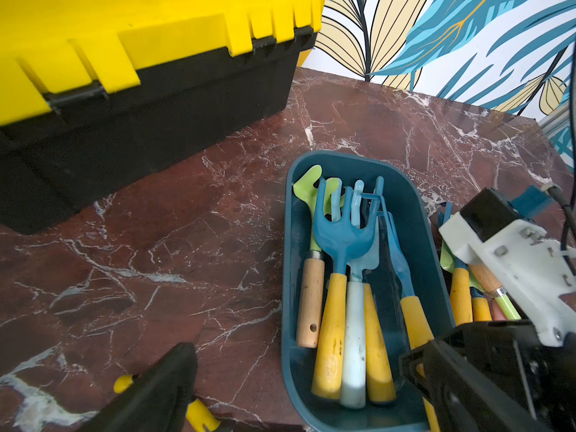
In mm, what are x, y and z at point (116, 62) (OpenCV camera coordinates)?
(-109, -92, 166)

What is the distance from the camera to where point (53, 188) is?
22.2 cm

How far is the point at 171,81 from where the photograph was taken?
0.201 meters

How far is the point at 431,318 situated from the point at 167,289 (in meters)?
0.266

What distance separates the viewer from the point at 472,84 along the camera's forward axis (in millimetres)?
493

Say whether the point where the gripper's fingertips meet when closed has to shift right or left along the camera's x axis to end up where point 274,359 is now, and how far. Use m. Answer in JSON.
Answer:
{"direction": "left", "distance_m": 0.021}

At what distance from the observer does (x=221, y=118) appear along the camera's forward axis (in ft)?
0.983

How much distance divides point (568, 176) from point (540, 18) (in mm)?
331

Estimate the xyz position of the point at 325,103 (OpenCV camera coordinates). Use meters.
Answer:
(0.069, -0.184, 0.419)

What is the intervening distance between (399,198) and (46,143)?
33.4 centimetres

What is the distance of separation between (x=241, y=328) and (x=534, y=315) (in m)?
0.222

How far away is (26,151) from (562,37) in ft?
2.624

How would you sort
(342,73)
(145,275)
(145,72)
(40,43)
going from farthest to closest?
(342,73), (145,275), (145,72), (40,43)

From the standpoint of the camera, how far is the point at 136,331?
226 millimetres

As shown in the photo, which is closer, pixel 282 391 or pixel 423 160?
pixel 282 391

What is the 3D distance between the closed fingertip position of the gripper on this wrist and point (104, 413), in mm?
62

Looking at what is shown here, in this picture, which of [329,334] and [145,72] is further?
[329,334]

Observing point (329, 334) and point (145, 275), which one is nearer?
point (329, 334)

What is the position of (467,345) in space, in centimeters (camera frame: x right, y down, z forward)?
(10.3, 6.9, 13.0)

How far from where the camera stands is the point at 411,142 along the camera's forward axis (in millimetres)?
426

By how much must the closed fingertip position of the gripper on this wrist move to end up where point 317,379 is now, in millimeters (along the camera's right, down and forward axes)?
(18, 84, 116)

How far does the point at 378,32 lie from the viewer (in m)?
0.408

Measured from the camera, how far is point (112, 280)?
0.241 meters

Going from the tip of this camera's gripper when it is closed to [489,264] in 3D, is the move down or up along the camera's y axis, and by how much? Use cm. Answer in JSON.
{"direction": "up", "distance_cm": 2.1}

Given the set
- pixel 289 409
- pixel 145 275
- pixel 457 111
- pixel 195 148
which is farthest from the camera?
pixel 457 111

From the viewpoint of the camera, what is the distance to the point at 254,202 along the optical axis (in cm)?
30.6

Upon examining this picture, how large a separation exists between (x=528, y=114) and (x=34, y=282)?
95.0 centimetres
